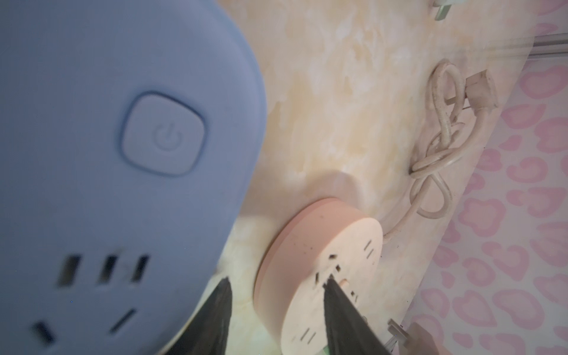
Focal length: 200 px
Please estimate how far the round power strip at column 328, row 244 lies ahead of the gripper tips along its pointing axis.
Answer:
14 millimetres
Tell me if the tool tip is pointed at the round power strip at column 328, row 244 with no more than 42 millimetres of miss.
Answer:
yes
